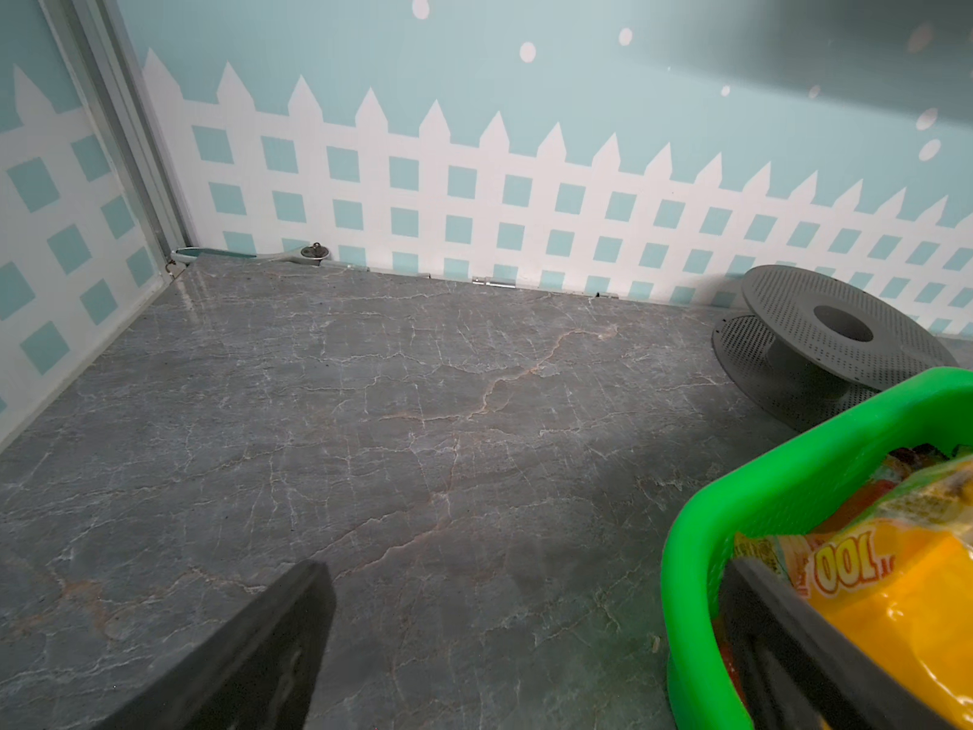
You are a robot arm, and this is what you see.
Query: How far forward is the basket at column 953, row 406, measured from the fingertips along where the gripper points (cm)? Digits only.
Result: 18.0
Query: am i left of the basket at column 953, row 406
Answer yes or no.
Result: Yes.
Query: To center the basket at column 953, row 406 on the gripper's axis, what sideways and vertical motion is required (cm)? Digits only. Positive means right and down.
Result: 30.9, 7.4
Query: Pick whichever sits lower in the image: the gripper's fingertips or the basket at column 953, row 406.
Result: The gripper's fingertips.
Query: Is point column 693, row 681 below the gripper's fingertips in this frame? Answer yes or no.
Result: Yes.
